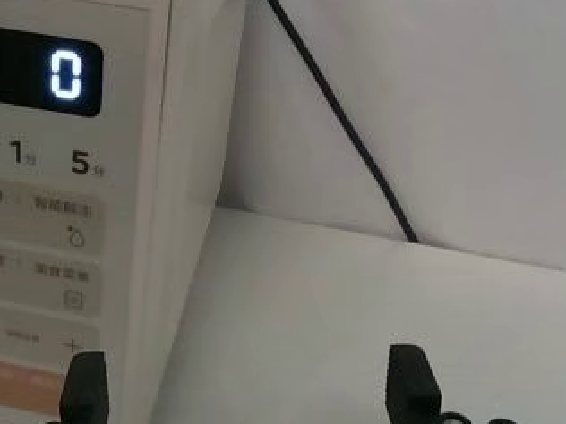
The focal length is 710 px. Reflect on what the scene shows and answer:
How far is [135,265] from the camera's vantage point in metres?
0.236

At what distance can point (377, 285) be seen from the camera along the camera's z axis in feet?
1.701

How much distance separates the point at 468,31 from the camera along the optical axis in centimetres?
47.4

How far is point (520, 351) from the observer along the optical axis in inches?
19.04

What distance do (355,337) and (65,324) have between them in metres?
0.254

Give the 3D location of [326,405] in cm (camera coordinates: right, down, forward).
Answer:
(2.4, 10.8, 41.7)

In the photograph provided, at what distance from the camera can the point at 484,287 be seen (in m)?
0.538

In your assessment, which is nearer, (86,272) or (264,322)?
(86,272)

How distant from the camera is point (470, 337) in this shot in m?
0.487

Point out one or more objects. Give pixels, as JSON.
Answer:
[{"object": "black cable", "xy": [341, 113]}]

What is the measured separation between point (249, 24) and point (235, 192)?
14.2 centimetres

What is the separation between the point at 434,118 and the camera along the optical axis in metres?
0.514

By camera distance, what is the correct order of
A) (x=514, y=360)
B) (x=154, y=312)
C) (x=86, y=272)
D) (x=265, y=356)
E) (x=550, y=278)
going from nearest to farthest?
1. (x=86, y=272)
2. (x=154, y=312)
3. (x=265, y=356)
4. (x=514, y=360)
5. (x=550, y=278)

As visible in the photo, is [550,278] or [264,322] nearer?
[264,322]

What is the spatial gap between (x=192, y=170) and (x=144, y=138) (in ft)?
0.390

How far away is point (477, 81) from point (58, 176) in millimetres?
352

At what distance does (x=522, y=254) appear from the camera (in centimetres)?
56.8

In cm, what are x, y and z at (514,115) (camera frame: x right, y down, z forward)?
(16.1, -6.8, 50.5)
